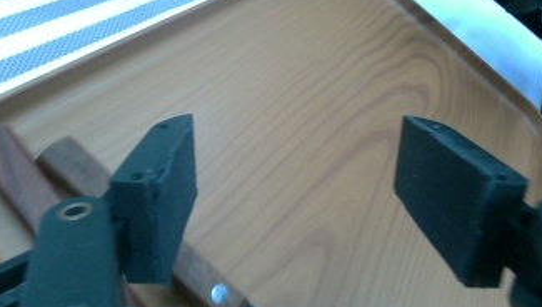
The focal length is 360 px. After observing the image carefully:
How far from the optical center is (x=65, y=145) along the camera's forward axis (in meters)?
0.142

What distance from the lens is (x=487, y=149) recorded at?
0.958 feet

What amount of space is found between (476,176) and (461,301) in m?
0.163

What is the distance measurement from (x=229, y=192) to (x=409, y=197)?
0.313ft

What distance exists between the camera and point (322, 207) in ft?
0.638

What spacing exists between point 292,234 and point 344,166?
0.194ft

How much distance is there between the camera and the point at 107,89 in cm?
17.3

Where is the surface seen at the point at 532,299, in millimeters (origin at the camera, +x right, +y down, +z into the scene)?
(46, 26, 66)

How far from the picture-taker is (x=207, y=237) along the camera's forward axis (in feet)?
0.524

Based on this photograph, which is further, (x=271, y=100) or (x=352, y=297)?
(x=271, y=100)

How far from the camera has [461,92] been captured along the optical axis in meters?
0.319

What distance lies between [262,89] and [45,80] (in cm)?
11.4

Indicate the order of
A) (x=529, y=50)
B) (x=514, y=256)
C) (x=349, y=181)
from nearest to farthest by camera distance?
(x=514, y=256), (x=349, y=181), (x=529, y=50)

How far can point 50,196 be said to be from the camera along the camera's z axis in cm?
13.1

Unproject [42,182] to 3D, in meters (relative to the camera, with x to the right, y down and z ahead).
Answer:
(-0.085, 0.011, 0.132)

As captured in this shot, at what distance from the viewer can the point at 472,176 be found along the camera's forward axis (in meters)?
0.075

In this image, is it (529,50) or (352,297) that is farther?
(529,50)

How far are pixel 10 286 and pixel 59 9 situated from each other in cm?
17.7

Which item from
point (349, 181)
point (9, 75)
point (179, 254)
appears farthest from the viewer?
point (349, 181)

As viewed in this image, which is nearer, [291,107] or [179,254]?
[179,254]

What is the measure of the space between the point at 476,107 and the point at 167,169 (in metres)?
0.316

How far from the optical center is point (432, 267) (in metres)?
0.207

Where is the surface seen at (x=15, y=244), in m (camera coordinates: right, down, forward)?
(-0.091, 0.033, 0.127)
